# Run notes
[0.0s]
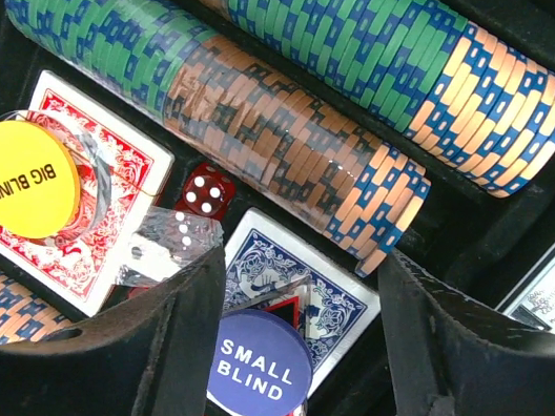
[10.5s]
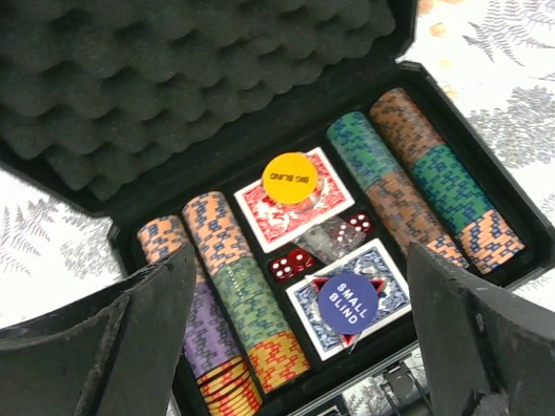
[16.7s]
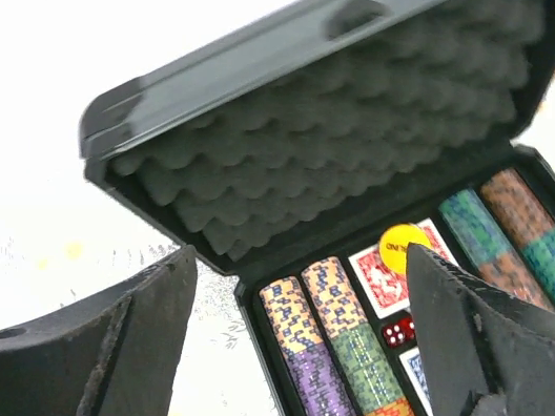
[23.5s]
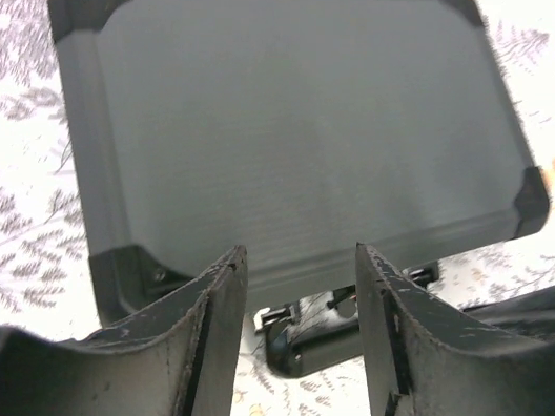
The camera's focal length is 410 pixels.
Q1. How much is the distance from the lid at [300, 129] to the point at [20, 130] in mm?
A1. 202 mm

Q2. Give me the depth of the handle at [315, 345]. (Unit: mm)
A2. 298 mm

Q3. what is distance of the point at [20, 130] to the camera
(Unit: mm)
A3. 302 mm

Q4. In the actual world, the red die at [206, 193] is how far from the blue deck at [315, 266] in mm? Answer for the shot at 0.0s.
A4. 52 mm

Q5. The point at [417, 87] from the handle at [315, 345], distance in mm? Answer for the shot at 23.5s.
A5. 199 mm

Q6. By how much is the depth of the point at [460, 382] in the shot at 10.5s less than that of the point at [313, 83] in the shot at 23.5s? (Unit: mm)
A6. 164 mm

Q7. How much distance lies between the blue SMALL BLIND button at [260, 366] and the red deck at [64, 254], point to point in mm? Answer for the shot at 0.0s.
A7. 102 mm

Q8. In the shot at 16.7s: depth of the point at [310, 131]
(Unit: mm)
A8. 280 mm

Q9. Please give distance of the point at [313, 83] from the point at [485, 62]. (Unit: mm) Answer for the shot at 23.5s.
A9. 153 mm

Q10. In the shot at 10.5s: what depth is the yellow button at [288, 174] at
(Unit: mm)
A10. 365 mm

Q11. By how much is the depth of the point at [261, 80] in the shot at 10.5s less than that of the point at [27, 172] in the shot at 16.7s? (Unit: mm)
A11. 228 mm

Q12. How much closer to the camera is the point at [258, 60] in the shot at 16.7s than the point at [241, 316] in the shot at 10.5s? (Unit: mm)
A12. 119 mm

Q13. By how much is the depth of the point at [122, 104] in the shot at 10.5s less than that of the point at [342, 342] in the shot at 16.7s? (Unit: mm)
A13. 69 mm

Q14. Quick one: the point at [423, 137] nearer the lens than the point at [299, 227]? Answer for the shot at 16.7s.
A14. yes

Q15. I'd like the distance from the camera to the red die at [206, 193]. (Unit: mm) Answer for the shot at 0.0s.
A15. 166 mm

